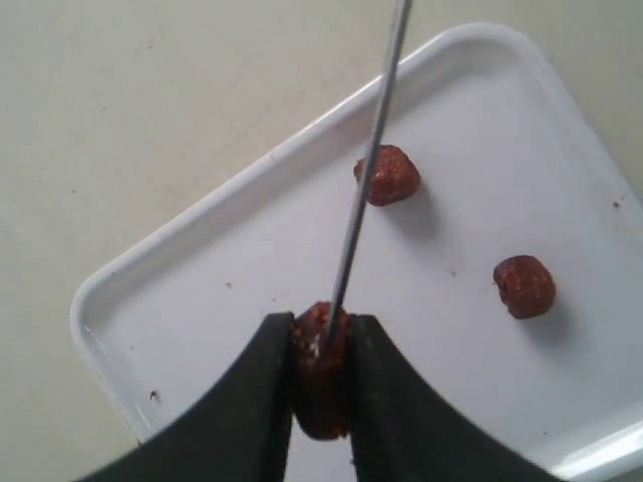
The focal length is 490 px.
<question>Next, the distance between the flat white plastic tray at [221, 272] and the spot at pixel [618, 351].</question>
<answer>18.1cm.</answer>
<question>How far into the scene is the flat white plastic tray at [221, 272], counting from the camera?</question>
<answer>24.7cm.</answer>
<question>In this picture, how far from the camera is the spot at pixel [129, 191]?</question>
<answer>25.5cm.</answer>
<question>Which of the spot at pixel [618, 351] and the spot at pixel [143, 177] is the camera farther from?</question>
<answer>The spot at pixel [143, 177].</answer>
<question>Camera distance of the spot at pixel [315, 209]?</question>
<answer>23.2cm.</answer>
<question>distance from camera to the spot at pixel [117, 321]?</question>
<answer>26.4cm.</answer>
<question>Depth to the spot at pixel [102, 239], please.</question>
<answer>26.2cm.</answer>
